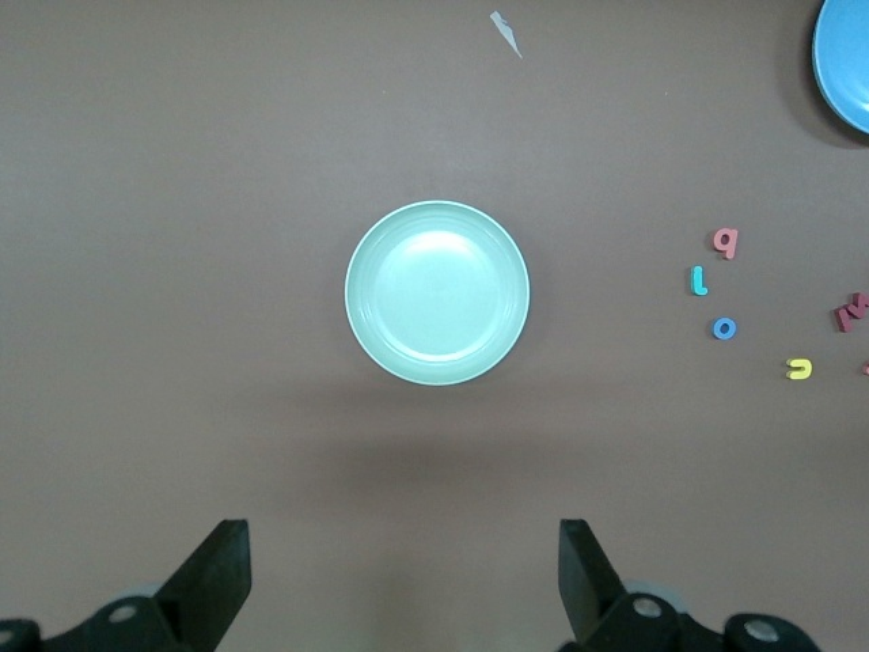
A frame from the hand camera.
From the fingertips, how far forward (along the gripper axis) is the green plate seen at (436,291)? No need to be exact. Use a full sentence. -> Depth-wise, along the approach, the green plate seen at (436,291) lies in front of the fingers by 42 centimeters.
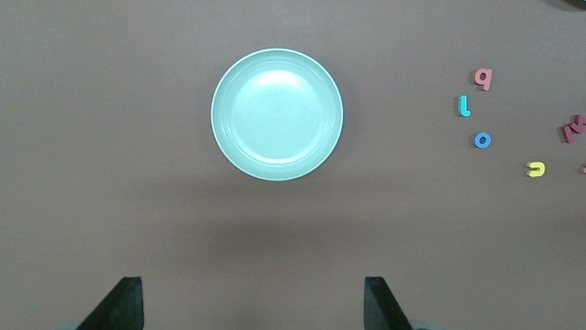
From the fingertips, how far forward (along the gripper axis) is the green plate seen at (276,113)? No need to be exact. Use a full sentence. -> Depth-wise, along the approach, the green plate seen at (276,113) lies in front of the fingers by 42 centimeters.
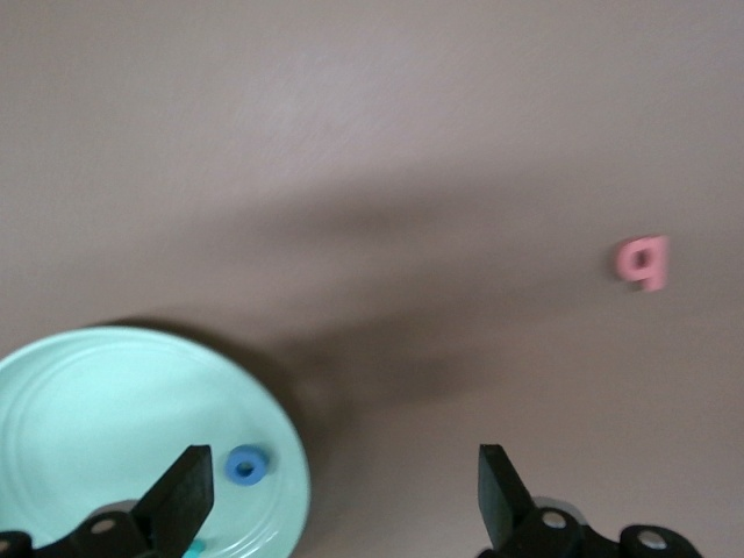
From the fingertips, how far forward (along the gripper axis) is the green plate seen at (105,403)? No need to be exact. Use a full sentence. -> Depth-wise, along the approach, the green plate seen at (105,403) lies in front of the fingers by 10 centimeters.
